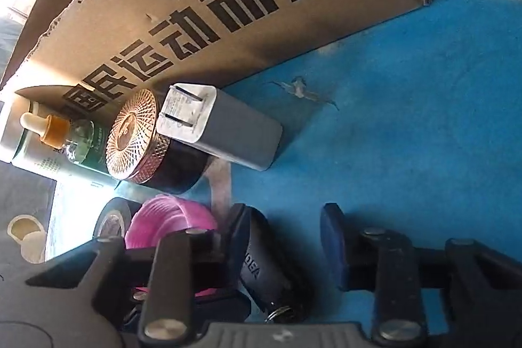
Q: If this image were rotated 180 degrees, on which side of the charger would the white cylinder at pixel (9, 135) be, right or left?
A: right
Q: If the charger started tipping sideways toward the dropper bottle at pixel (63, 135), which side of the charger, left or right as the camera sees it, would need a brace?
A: left
